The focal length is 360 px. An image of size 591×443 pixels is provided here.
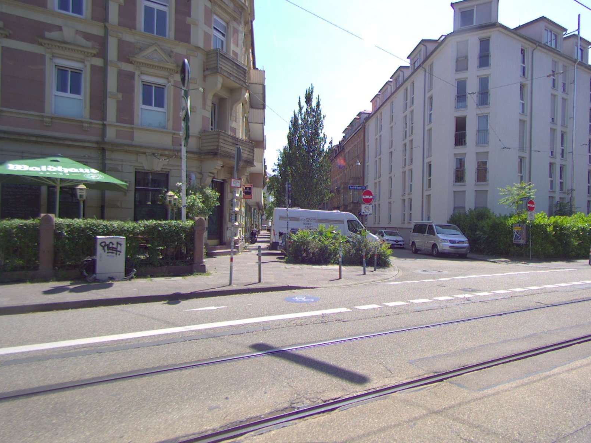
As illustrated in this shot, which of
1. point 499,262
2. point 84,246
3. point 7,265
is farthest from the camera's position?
point 499,262

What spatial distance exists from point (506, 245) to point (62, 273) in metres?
20.1

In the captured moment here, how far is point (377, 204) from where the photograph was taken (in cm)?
4428

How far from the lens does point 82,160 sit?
11679 millimetres

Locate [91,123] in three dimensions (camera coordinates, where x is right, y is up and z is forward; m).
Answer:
(-7.78, 3.62, 14.55)

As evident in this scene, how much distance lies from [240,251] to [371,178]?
105ft

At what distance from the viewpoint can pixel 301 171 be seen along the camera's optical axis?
2576 cm

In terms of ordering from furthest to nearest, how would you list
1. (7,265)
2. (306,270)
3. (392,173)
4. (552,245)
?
(392,173) → (552,245) → (306,270) → (7,265)

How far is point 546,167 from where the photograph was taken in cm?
2839

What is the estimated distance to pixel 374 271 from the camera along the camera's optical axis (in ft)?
38.0

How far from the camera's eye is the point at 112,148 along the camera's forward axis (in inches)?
581

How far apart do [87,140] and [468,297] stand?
14.3 metres

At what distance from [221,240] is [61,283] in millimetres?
10245

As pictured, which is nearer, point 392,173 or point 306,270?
point 306,270

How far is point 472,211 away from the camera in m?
23.4

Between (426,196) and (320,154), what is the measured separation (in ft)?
34.7

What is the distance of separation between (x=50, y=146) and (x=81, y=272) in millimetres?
7714

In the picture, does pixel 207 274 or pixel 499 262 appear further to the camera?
pixel 499 262

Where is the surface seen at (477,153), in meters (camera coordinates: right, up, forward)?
(13.33, 4.80, 25.82)

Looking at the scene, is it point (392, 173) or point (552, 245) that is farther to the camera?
point (392, 173)

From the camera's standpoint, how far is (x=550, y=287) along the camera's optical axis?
8687 millimetres

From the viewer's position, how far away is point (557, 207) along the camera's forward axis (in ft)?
92.2

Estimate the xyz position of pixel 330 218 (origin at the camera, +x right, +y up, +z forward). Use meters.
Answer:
(1.89, 0.16, 19.18)
